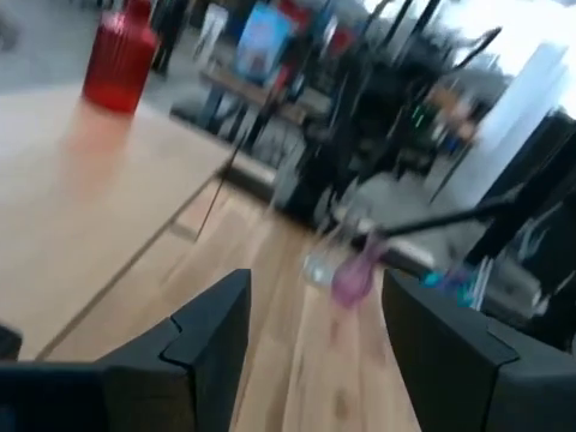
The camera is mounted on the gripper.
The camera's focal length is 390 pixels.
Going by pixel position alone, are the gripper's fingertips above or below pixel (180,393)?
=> Above.
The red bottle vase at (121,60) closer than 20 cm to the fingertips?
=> No.
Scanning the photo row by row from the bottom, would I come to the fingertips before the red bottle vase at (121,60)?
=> Yes.
